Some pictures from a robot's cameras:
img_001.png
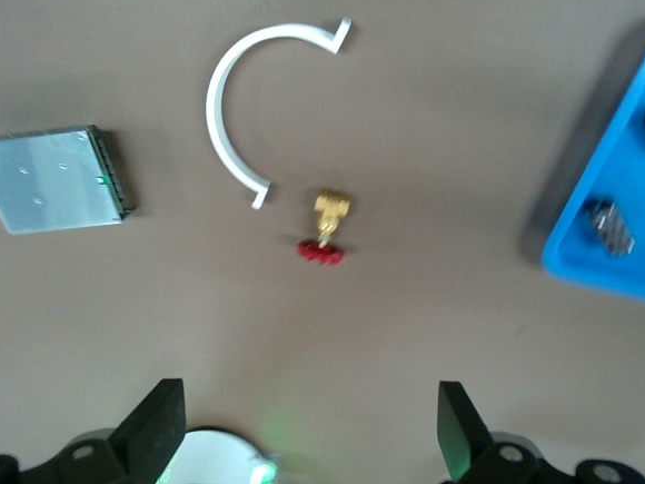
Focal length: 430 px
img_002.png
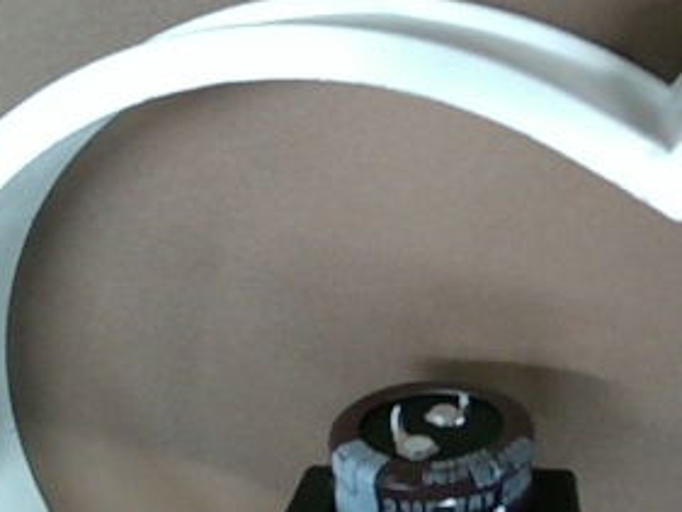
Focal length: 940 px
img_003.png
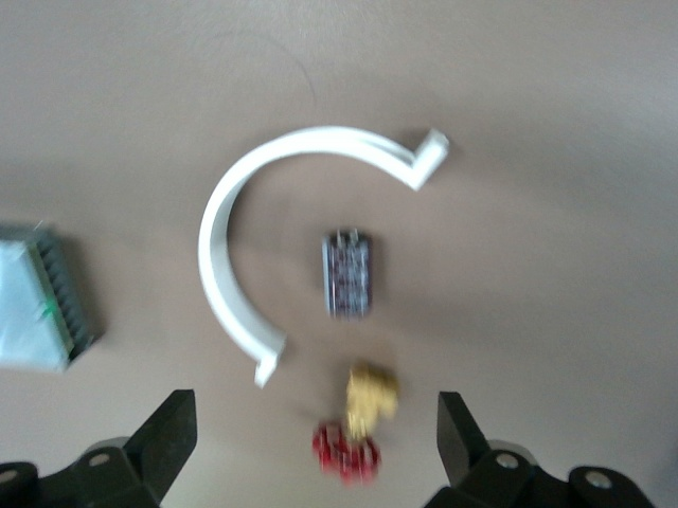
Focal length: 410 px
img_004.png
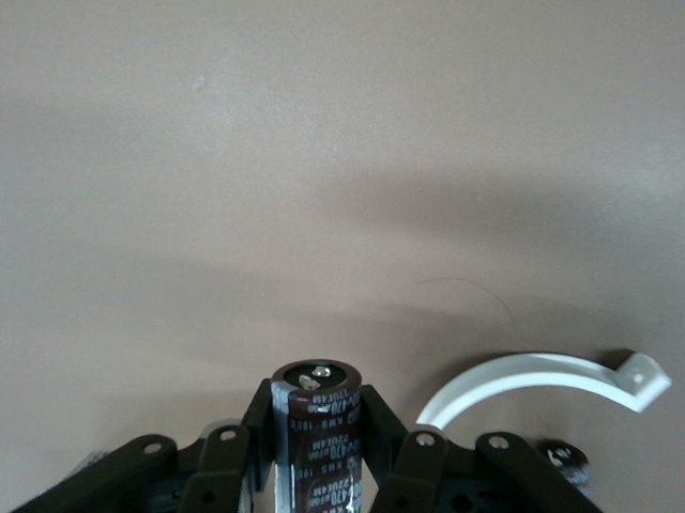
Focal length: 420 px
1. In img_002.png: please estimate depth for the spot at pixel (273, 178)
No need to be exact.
about 16cm
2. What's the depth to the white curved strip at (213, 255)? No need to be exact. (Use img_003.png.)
about 26cm
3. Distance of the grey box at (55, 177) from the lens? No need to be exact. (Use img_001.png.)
about 44cm
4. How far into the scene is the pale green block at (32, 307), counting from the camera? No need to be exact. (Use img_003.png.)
about 28cm
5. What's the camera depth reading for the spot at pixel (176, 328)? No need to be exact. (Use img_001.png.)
about 57cm
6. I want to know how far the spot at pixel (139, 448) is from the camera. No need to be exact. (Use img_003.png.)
about 11cm
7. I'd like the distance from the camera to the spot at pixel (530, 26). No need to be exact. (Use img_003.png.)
about 20cm
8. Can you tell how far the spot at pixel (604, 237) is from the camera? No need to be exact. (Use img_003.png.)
about 23cm
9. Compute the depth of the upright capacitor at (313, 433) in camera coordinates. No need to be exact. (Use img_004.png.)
about 13cm
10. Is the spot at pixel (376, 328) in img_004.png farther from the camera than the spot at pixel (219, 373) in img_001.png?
nope
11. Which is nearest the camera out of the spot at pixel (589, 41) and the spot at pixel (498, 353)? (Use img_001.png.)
the spot at pixel (589, 41)
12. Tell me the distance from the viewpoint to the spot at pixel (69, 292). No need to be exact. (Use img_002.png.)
about 18cm
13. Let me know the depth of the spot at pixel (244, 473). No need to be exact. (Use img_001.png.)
about 64cm
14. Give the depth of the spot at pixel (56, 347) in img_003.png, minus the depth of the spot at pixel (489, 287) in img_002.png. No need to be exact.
13cm
